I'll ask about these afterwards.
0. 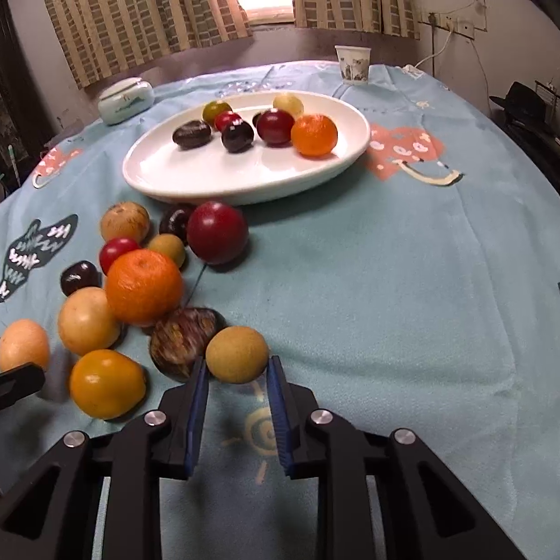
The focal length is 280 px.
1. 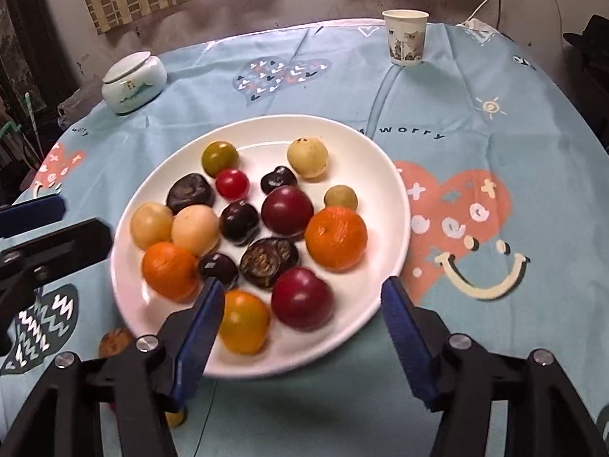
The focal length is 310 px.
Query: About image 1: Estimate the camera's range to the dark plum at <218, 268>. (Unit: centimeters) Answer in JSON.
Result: {"answer_cm": 20.8}
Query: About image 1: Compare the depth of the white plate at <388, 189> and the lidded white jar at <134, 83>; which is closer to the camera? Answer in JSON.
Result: {"answer": "white plate"}
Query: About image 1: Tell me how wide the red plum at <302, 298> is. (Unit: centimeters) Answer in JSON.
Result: {"answer_cm": 4.1}
